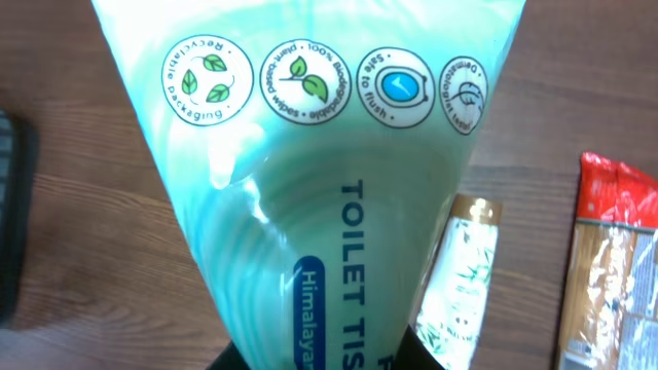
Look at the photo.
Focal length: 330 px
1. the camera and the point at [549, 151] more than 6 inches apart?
yes
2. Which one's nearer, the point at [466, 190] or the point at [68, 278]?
The closer one is the point at [466, 190].
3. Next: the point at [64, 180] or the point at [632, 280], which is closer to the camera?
The closer one is the point at [632, 280].
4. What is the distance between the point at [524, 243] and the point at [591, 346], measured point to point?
Looks like 4.3 inches.
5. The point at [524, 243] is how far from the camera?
The depth is 14.4 inches.
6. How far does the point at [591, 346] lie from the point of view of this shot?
I'd say 12.4 inches.
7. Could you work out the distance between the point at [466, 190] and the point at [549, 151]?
roughly 3.8 inches
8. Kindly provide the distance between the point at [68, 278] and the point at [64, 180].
They're about 5.8 inches apart.
